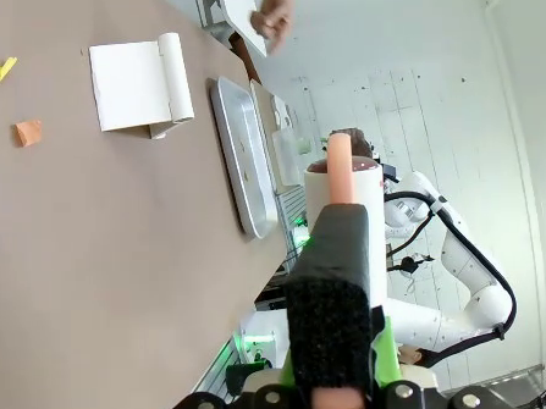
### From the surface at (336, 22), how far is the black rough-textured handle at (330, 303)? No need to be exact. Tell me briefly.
4.1 meters or so.

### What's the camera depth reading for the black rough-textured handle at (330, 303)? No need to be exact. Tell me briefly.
Its depth is about 0.1 meters.

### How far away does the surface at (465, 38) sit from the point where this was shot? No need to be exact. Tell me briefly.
3.6 meters from the camera.

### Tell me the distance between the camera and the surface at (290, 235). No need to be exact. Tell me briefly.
Roughly 2.3 meters from the viewpoint.

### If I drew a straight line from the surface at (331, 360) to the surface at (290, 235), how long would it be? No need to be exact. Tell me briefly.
It's about 2.2 meters.

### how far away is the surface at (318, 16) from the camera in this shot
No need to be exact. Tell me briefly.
I'd say 3.9 meters.

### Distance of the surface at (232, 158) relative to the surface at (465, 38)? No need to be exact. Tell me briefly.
Roughly 3.5 meters in a straight line.

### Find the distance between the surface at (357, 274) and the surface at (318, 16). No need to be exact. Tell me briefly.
They're about 4.2 meters apart.

